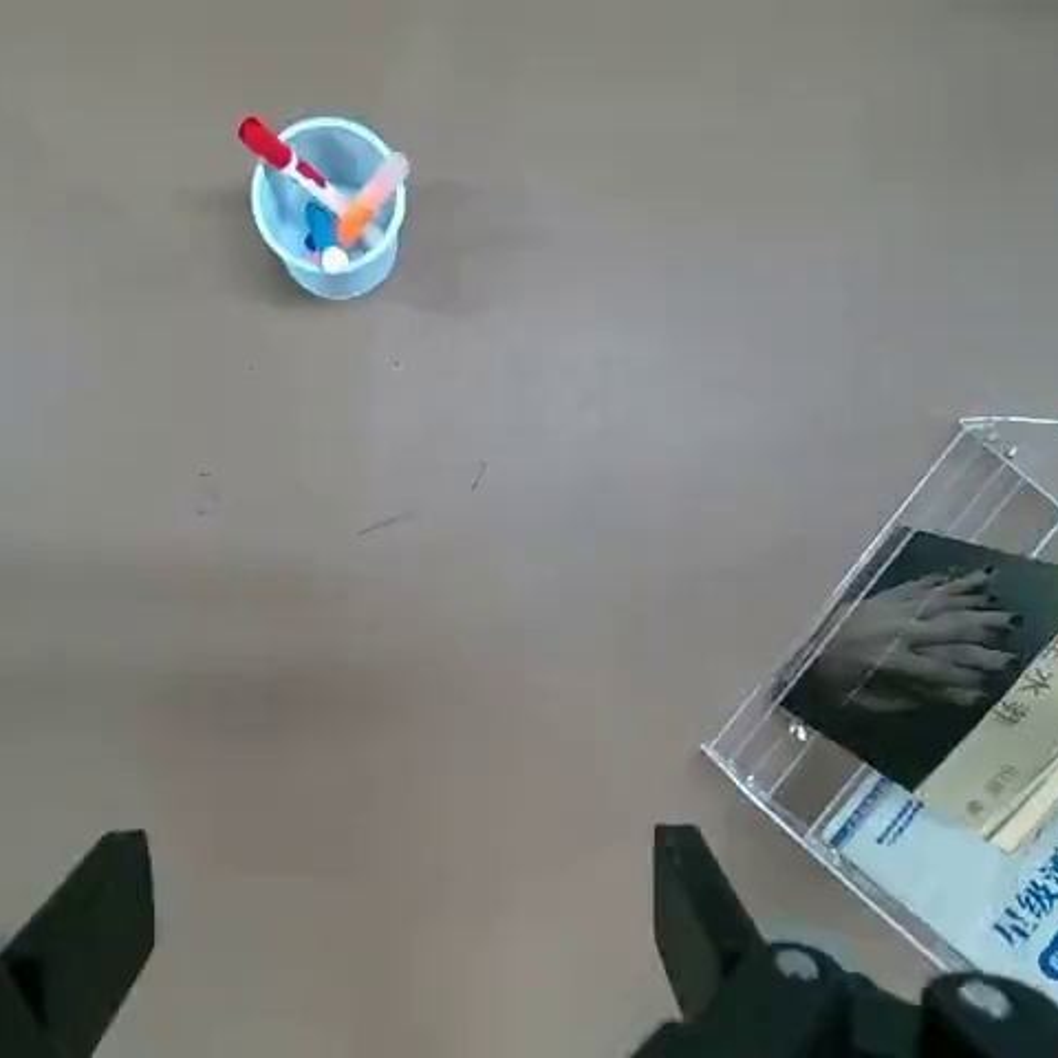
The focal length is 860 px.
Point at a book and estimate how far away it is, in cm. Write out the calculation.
Location: (975, 671)
Edge pixels: (901, 785), (1050, 564)
Size in the image = √((1050 − 901)² + (785 − 564)²) = 267 px
Physical size ≈ 16.0 cm
Depth = focal length × physical size / size in the image = 860 × 16.0 / 267 = 51.5 cm
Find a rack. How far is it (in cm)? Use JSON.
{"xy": [1050, 490], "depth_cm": 63.0}
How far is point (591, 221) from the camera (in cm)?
60.4
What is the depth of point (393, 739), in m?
0.625
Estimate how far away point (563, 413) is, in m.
0.613
